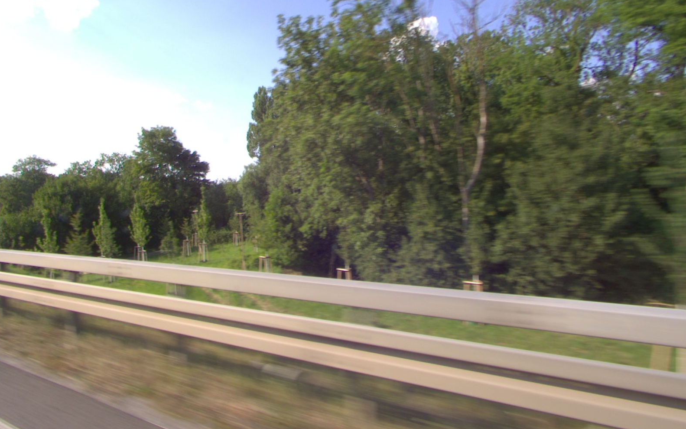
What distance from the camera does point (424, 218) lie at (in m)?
21.7

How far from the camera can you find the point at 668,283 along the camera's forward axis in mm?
18697

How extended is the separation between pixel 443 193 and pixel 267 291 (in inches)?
453

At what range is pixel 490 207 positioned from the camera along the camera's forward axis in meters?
20.7

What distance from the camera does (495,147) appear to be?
74.2 feet

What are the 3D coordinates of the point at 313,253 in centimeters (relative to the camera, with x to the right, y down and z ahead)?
(-333, 413, 4683)

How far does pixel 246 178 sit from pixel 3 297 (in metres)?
51.7

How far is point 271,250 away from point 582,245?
76.6ft

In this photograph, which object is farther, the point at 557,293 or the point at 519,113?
the point at 519,113

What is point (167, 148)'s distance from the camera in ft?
205

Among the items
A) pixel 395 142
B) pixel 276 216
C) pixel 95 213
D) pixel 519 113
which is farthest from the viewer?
pixel 95 213

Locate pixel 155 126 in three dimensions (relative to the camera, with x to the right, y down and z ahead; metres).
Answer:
(-27.34, -12.35, 60.38)

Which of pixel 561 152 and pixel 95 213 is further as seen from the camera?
pixel 95 213

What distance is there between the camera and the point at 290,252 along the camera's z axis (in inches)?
1376

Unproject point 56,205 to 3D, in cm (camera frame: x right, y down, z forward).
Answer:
(-3011, -89, 4327)

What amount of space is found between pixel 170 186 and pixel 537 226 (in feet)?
174

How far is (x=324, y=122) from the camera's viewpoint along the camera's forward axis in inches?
911

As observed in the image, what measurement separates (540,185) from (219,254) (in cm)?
3193

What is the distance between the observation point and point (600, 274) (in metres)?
18.7

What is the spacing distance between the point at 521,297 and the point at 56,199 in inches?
1857

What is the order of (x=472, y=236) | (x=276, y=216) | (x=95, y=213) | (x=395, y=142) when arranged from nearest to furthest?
(x=472, y=236), (x=395, y=142), (x=276, y=216), (x=95, y=213)

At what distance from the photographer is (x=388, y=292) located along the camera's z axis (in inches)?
1155
